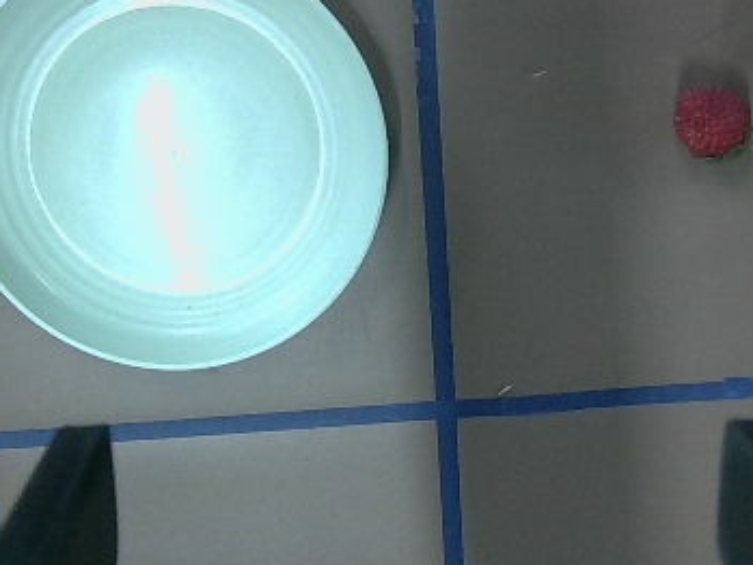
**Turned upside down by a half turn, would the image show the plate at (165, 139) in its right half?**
Yes.

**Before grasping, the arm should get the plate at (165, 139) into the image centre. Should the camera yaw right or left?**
Left.

